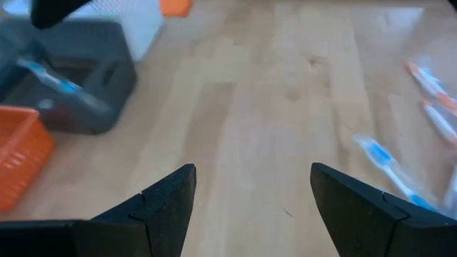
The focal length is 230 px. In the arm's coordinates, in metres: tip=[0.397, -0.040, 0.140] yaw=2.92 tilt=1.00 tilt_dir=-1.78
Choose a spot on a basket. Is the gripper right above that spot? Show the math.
Basket: pixel (26, 139)
Going straight down, the gripper lands at: (243, 239)
Gap right in the image ≈ -0.233 m
Gap up in the image ≈ 0.091 m
Image right, in the arm's axes = (cos(yaw), sin(yaw)) = (cos(2.92), sin(2.92)) = (-0.976, 0.220)
Image up, in the arm's axes = (-sin(yaw), cos(yaw)) = (-0.220, -0.976)
Move = gap right × image right + gap up × image up = -0.233 × (-0.976, 0.220) + 0.091 × (-0.220, -0.976) = (0.207, -0.140) m
Target = tip + move = (0.397, -0.040) + (0.207, -0.140) = (0.604, -0.180) m
Length of the move = √(0.207² + (-0.140)²) = 0.250 m
Lined up (within 0.02 m)? 0.250 ≥ 0.02, so no
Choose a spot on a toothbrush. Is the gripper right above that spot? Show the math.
Toothbrush: pixel (381, 158)
Going straight down, the gripper lands at: (243, 239)
Gap right in the image ≈ 0.158 m
Gap up in the image ≈ 0.082 m
Image right, in the arm's axes = (cos(yaw), sin(yaw)) = (cos(2.92), sin(2.92)) = (-0.976, 0.220)
Image up, in the arm's axes = (-sin(yaw), cos(yaw)) = (-0.220, -0.976)
Move = gap right × image right + gap up × image up = 0.158 × (-0.976, 0.220) + 0.082 × (-0.220, -0.976) = (-0.172, -0.045) m
Target = tip + move = (0.397, -0.040) + (-0.172, -0.045) = (0.225, -0.085) m
Length of the move = √((-0.172)² + (-0.045)²) = 0.178 m
Lined up (within 0.02 m)? 0.178 ≥ 0.02, so no
